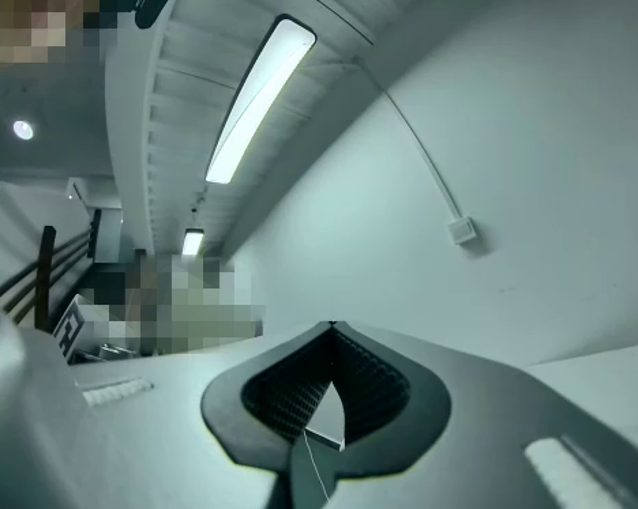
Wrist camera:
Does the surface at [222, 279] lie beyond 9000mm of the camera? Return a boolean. false
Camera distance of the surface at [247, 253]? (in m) 2.561m
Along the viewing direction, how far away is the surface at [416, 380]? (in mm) 61mm
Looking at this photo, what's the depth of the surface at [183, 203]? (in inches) 85.3in
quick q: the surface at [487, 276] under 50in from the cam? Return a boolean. true
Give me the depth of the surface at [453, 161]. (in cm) 65.0cm
